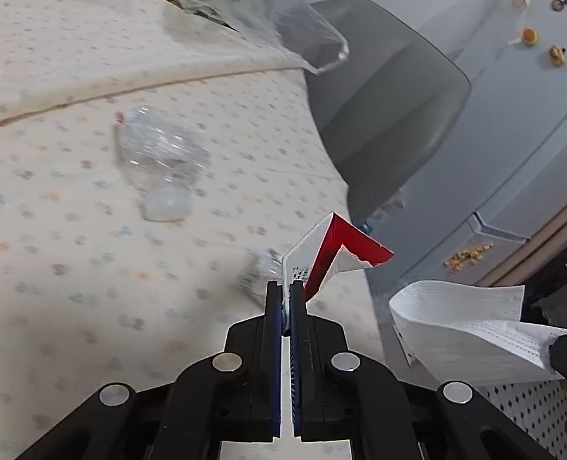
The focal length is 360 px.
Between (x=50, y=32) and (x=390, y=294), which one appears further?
(x=390, y=294)

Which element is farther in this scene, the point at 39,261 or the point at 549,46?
the point at 549,46

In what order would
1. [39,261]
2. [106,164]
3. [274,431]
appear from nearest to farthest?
[274,431], [39,261], [106,164]

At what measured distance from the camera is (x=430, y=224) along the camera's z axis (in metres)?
1.153

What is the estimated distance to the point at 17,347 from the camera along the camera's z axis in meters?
0.139

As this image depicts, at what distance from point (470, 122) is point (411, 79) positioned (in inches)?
19.32

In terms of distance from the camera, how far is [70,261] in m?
0.184

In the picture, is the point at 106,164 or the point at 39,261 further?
the point at 106,164

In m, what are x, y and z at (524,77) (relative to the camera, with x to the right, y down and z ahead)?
(0.734, -0.446, 0.843)

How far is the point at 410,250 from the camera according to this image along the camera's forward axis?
1210mm

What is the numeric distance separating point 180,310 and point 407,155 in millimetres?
547

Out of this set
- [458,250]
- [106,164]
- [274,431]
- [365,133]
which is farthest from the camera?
[458,250]

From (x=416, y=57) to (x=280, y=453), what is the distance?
77.1cm

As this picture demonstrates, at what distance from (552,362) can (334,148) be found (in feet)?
2.296

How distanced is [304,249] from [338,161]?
0.662m

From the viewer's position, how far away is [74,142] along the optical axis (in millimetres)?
233

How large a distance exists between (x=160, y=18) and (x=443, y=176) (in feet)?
3.292

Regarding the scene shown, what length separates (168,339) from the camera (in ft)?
0.625

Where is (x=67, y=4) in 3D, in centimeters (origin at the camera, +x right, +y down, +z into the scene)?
(-27.7, -28.0, 33.1)

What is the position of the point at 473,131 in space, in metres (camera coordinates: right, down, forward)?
(0.615, -0.308, 1.017)

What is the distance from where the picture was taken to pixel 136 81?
11.72 inches

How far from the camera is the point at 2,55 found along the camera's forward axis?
23.6cm

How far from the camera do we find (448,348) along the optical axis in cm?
16.2
